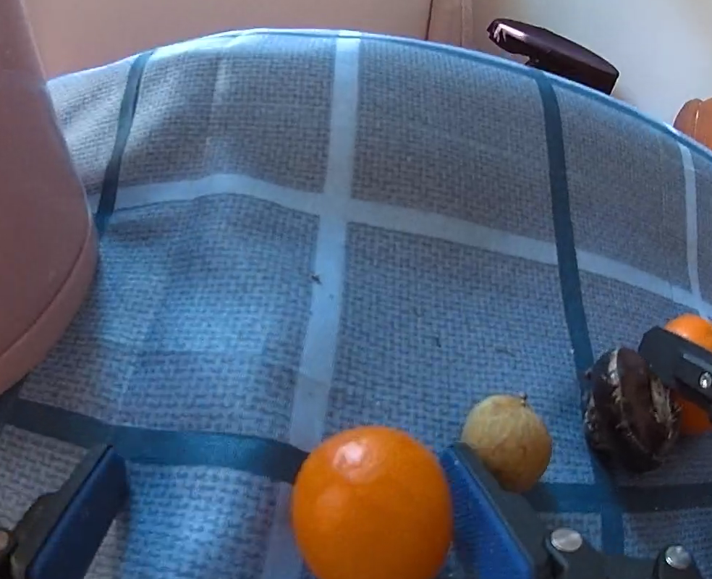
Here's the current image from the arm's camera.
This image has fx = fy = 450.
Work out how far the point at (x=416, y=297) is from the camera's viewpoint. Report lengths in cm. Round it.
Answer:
about 16 centimetres
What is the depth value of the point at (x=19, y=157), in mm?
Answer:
about 99 millimetres
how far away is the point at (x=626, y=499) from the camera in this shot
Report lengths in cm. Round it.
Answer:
about 12 centimetres
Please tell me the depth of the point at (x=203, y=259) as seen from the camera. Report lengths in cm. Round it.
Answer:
about 15 centimetres
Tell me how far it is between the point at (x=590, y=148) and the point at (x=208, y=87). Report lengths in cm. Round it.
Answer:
about 19 centimetres
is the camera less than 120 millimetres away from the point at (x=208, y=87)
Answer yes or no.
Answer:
no
